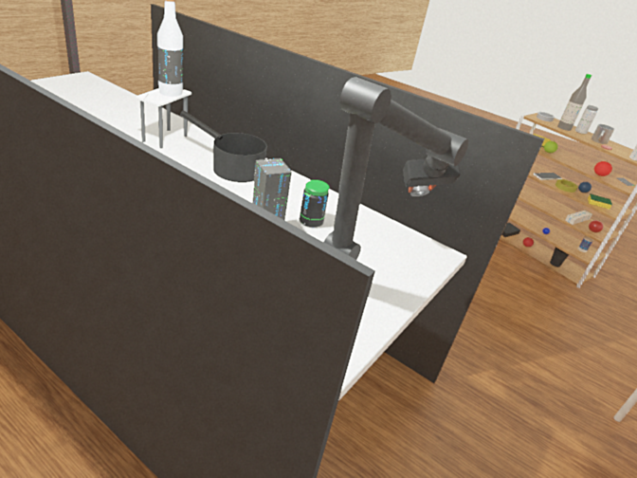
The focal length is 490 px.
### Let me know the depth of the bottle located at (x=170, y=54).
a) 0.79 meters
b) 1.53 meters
b) 1.53 meters

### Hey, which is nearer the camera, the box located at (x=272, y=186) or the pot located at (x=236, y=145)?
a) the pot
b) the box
b) the box

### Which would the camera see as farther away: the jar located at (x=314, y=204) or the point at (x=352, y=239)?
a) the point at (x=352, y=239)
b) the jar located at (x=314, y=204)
b) the jar located at (x=314, y=204)

